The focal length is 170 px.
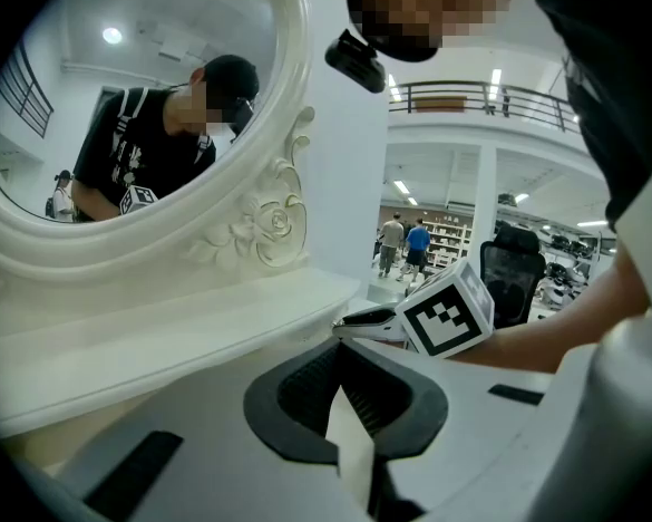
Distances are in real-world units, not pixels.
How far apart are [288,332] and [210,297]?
4.69 inches

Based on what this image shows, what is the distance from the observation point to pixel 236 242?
0.225 meters

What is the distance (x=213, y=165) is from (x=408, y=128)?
9.480 ft

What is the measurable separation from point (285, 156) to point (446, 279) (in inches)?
11.02

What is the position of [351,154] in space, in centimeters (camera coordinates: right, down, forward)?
(7.1, -30.8, 43.3)

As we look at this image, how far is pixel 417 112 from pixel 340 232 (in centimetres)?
289.7

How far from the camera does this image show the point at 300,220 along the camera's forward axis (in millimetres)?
308

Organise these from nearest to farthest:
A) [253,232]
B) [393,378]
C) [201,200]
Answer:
[393,378] < [201,200] < [253,232]

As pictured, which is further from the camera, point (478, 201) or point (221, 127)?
point (478, 201)

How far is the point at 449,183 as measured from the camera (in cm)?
312.1

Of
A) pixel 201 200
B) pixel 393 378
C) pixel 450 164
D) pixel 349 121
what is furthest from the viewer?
pixel 450 164

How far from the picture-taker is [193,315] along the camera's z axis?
0.151 m

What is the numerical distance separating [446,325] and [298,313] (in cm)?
15.1

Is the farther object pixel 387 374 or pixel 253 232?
pixel 253 232

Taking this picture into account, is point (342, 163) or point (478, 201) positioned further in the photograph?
point (478, 201)

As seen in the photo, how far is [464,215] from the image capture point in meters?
3.531

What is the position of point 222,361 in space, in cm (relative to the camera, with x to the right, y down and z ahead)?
(-8.3, 8.0, 11.2)

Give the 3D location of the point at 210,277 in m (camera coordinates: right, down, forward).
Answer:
(-0.158, 0.022, 0.205)

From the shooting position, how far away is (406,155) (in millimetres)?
2510

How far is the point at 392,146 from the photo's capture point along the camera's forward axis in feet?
7.515

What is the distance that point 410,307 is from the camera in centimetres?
13.4

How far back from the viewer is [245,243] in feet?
0.771

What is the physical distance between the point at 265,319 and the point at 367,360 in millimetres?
126
